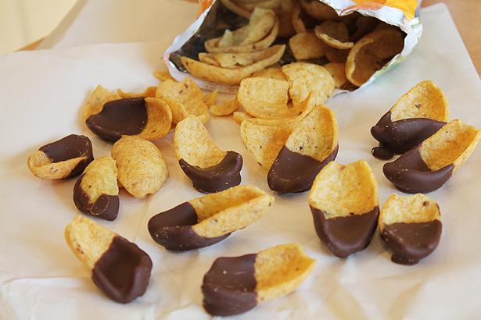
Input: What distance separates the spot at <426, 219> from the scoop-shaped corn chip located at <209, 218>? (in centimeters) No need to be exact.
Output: around 8cm
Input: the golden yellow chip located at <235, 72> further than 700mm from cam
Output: nope
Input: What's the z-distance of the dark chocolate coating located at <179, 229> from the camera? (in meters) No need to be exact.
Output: around 0.22m
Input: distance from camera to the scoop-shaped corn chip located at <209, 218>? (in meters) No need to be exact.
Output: around 0.22m
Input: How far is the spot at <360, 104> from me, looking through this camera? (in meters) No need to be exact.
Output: around 0.31m
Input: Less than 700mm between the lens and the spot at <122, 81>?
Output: yep
